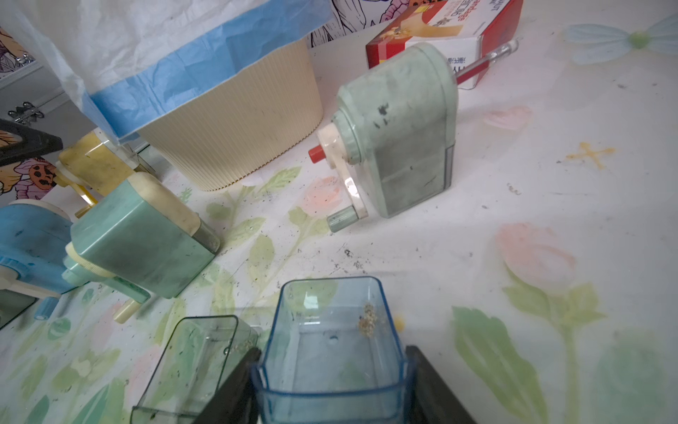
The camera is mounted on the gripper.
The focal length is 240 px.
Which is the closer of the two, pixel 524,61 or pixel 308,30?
Pixel 308,30.
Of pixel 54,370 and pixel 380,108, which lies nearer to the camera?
Pixel 380,108.
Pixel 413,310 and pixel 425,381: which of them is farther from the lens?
Pixel 413,310.
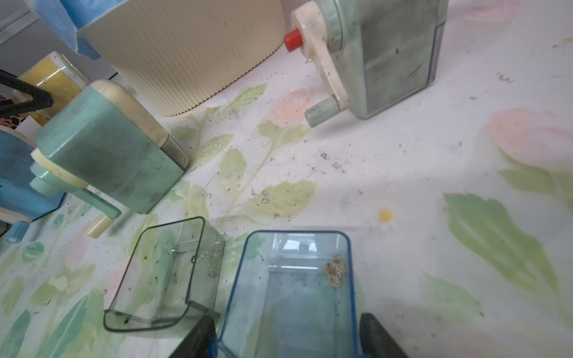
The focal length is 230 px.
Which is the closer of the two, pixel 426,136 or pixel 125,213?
Pixel 426,136.
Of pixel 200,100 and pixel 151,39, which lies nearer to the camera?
Pixel 151,39.
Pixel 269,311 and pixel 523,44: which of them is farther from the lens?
Pixel 523,44.
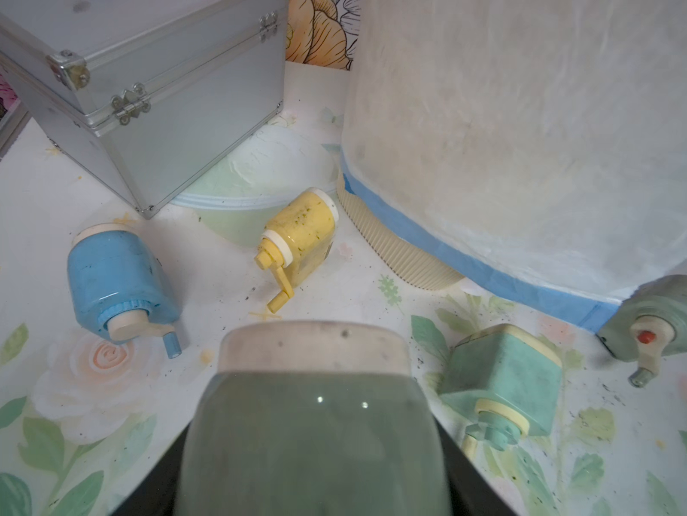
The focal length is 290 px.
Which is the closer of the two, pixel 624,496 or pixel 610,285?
Pixel 610,285.
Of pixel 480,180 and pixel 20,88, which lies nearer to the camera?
Pixel 480,180.
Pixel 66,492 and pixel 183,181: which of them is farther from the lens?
Pixel 183,181.
